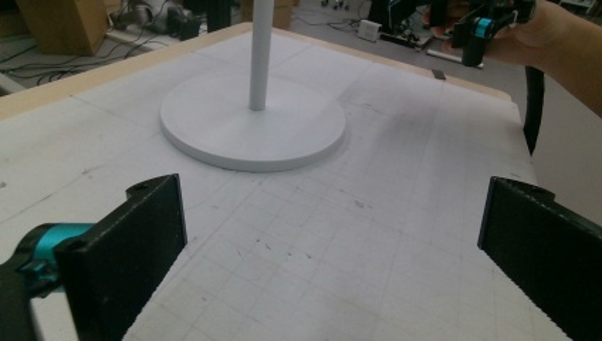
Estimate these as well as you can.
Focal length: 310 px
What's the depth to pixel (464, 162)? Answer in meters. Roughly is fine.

0.35

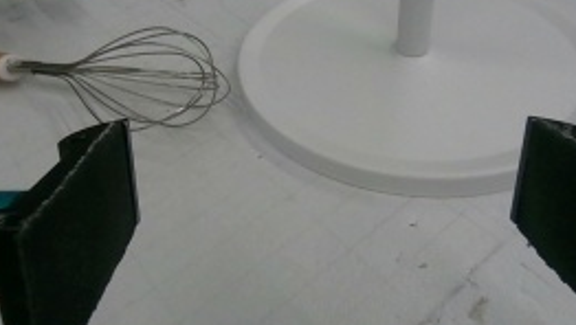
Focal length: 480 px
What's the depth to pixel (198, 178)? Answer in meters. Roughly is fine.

0.23

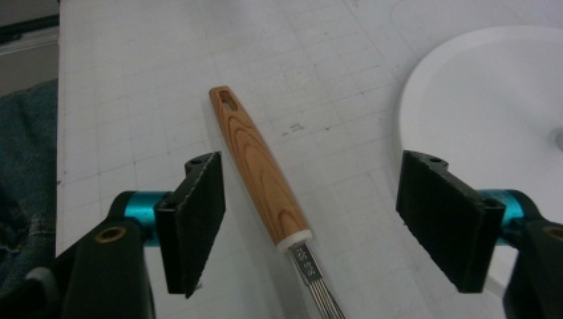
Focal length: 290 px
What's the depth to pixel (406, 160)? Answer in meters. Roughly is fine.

0.10

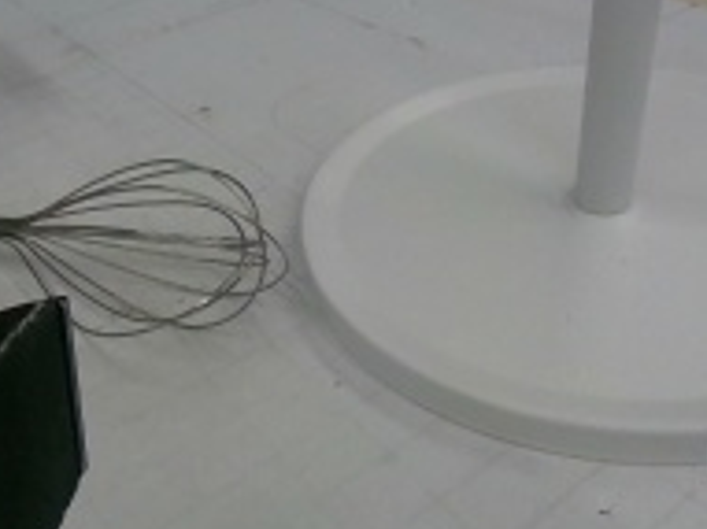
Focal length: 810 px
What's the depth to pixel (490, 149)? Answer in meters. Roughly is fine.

0.31

